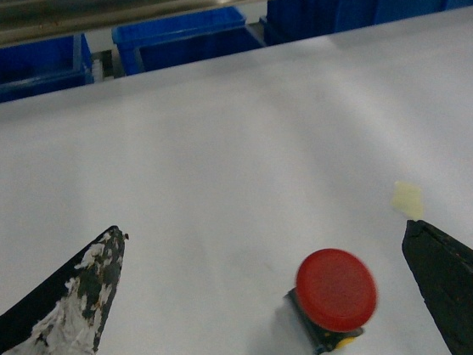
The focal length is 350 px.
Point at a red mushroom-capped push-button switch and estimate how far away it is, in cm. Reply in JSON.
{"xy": [336, 290], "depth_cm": 16.0}
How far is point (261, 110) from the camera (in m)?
0.345
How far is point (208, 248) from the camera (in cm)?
25.1
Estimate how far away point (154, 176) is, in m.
0.294
